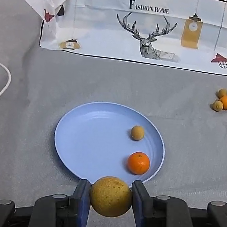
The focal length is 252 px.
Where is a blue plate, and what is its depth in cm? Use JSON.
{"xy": [86, 142], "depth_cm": 44.4}
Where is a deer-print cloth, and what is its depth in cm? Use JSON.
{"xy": [187, 34], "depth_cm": 75.0}
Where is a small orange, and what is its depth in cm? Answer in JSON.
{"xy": [138, 163], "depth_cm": 40.8}
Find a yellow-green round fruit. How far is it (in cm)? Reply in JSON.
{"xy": [110, 196], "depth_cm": 12.6}
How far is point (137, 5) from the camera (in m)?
0.697
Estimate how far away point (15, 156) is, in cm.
39.8
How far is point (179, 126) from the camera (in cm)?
52.4
